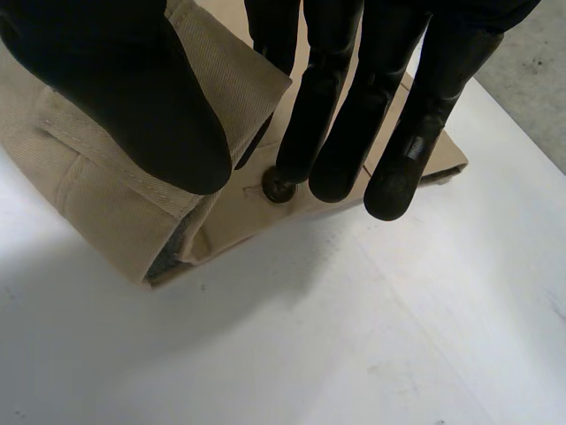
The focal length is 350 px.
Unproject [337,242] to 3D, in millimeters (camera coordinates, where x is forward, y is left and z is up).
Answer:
(202, -33, -19)

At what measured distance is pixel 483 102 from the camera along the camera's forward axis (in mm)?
548

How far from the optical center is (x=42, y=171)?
0.127 metres

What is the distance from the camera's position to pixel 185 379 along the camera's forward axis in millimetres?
125

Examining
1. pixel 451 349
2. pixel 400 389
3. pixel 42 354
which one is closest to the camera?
pixel 42 354

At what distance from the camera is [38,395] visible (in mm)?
104

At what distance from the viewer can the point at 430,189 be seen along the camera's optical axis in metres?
0.293

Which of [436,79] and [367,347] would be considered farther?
[367,347]

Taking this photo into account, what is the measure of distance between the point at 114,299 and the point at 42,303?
2.2cm

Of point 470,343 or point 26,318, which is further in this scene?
point 470,343

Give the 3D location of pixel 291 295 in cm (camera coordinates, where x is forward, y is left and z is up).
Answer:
(16.8, -0.6, -4.1)

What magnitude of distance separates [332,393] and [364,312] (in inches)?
1.86

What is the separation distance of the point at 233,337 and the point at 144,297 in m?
0.039

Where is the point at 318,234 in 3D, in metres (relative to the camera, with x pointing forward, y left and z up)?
(0.199, -0.022, -0.014)

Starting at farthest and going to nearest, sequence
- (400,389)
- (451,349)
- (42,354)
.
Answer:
(451,349) > (400,389) > (42,354)

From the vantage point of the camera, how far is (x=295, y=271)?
176 mm

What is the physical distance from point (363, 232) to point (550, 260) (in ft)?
0.818

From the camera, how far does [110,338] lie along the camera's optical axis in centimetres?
12.0

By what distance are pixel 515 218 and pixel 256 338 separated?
326mm

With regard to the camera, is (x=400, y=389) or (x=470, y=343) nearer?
(x=400, y=389)

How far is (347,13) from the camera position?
0.115 meters

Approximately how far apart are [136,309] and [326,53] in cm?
11.9

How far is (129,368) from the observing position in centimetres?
11.8
